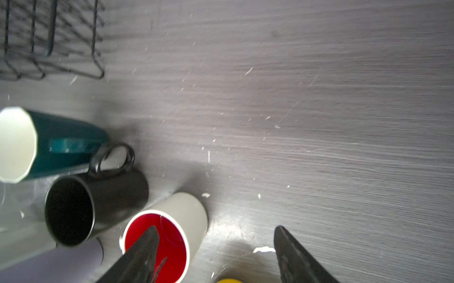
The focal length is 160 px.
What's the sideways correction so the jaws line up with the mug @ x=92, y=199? 14.9 centimetres to the left.
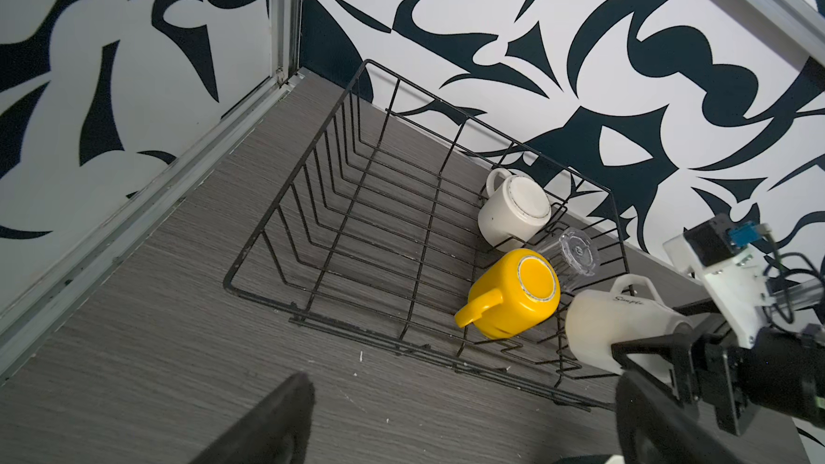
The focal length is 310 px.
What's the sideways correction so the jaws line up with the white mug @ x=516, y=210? 8.0 centimetres to the right.
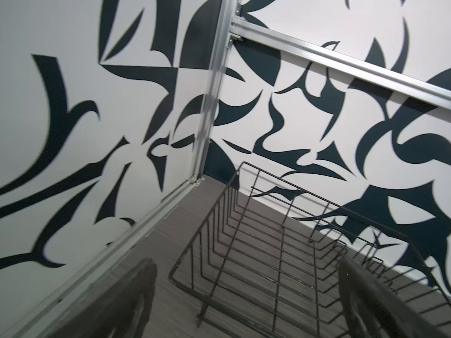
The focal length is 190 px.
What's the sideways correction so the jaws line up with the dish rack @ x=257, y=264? 3.1 centimetres to the right.
